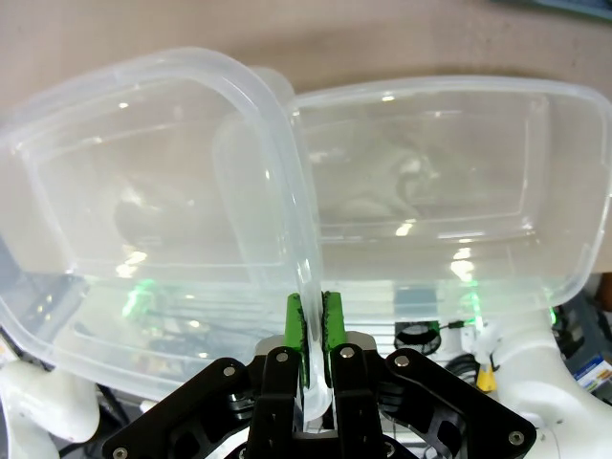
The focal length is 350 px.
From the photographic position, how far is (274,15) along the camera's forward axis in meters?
0.274

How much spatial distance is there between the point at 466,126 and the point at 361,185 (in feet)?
0.403

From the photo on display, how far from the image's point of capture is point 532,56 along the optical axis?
9.69 inches

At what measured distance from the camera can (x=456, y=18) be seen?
0.246 metres

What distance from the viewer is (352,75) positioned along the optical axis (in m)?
0.296

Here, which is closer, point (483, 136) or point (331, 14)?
point (331, 14)

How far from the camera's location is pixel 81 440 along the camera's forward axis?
447 millimetres

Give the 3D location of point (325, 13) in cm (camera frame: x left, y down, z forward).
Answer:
(-1.7, -20.0, 26.7)

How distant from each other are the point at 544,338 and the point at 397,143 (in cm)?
35.5

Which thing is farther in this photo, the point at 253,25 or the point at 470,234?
the point at 470,234

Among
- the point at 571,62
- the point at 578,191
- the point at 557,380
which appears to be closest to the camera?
the point at 571,62

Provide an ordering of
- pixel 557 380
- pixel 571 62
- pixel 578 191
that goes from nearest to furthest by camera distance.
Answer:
pixel 571 62, pixel 578 191, pixel 557 380

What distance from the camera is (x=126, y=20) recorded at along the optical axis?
290mm

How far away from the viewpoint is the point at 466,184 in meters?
0.332

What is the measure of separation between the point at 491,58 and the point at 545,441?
16.37 inches

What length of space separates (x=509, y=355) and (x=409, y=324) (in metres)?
0.182

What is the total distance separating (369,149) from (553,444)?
39.5 centimetres

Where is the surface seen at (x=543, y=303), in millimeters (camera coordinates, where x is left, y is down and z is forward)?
(-234, 66, 284)

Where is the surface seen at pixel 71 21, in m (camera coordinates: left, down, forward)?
(0.285, -0.261, 0.291)

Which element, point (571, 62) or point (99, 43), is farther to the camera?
point (99, 43)

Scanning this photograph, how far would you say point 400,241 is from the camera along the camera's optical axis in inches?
15.14

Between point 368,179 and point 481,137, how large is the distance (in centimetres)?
12.4

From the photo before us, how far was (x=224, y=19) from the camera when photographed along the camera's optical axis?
0.282 meters
